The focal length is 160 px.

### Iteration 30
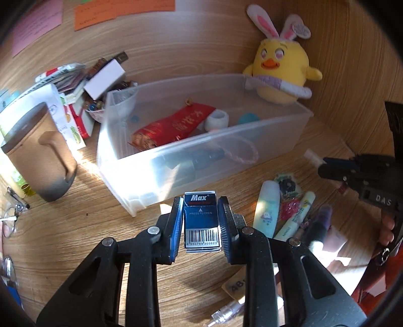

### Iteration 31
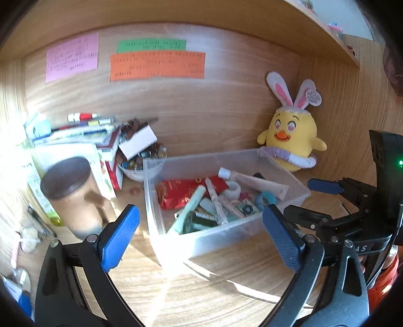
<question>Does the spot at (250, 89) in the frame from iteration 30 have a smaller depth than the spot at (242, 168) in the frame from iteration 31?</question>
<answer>yes</answer>
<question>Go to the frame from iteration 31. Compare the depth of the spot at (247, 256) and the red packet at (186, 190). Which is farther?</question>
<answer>red packet at (186, 190)</answer>
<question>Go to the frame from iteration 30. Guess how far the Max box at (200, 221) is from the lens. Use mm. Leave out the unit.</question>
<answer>110</answer>
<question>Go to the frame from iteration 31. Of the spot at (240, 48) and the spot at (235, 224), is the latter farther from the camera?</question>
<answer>no</answer>
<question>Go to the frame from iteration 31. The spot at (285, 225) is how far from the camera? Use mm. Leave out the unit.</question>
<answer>78</answer>
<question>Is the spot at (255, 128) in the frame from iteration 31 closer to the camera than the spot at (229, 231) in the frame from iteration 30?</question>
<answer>no</answer>
